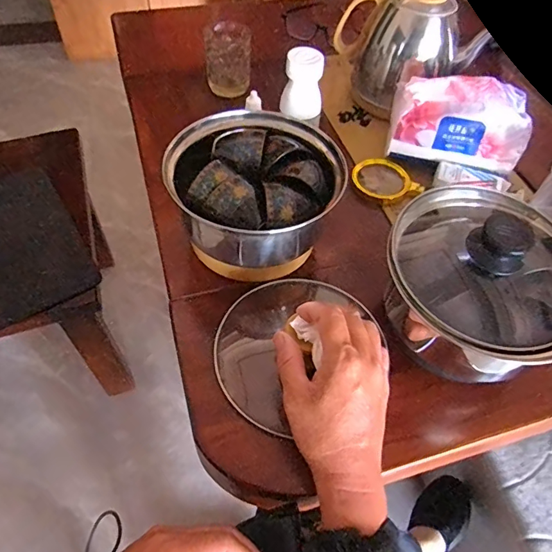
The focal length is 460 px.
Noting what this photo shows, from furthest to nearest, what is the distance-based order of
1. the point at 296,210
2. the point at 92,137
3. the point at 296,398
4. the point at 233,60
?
1. the point at 92,137
2. the point at 233,60
3. the point at 296,210
4. the point at 296,398

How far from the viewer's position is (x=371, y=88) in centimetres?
63.7

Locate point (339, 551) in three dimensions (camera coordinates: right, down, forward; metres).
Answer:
(0.040, 0.174, 0.287)

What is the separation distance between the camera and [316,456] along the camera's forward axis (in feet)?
1.038

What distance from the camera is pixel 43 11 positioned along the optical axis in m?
2.357

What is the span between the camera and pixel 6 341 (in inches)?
43.77

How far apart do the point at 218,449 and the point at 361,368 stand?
5.27 inches

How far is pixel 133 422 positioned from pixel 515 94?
955 millimetres

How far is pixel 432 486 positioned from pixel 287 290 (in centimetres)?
61.5

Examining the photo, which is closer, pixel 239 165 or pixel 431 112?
pixel 239 165

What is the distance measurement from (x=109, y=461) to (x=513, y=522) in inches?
30.79

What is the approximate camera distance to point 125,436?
3.338 ft

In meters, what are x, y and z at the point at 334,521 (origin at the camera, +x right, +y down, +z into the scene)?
(0.038, 0.161, 0.299)

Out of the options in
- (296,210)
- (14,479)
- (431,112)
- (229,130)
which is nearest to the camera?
(296,210)

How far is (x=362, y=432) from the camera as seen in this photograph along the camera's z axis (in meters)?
0.320

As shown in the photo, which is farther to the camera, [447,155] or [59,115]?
[59,115]

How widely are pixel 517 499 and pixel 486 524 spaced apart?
99mm

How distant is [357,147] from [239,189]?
29.4 centimetres

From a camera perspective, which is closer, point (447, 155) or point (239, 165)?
point (239, 165)

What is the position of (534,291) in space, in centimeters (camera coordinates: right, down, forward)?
(21.7, 1.3, 38.2)

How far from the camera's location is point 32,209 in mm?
854

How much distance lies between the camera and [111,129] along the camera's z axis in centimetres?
158.8

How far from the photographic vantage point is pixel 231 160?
1.413 feet
